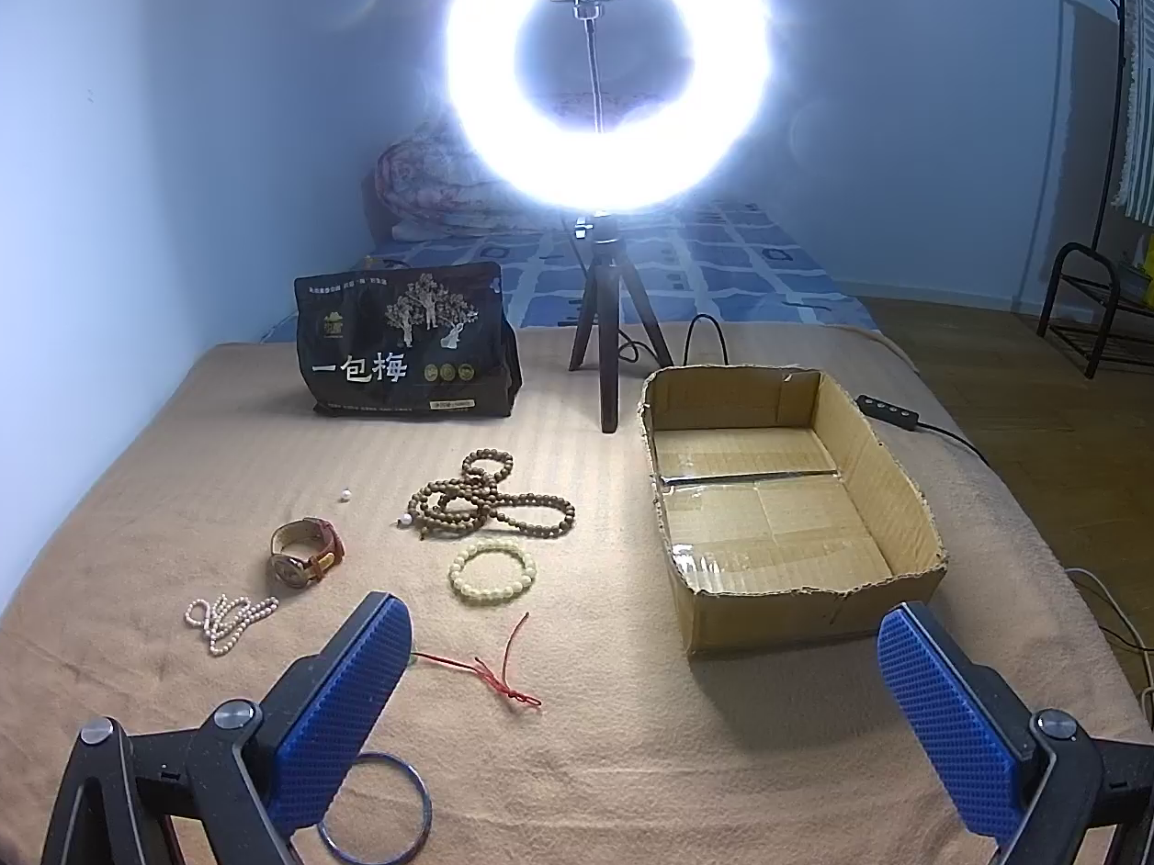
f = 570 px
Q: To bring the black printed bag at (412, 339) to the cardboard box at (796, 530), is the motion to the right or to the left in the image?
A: right
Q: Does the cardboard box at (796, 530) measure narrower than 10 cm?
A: No.
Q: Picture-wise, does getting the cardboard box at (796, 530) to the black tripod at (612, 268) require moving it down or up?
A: up
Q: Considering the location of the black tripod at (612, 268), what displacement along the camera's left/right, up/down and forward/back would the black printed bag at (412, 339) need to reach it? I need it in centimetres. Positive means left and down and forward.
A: (-19.8, -6.1, -0.9)
